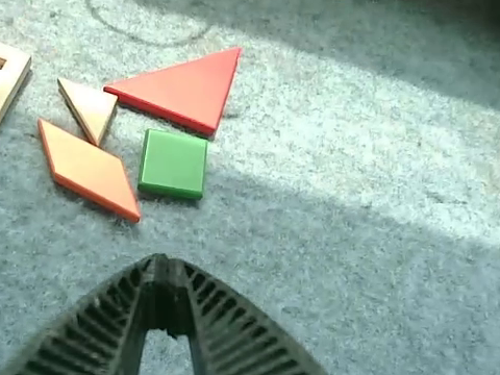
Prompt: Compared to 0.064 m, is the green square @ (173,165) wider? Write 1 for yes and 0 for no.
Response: 0

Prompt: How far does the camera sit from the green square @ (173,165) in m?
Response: 0.256

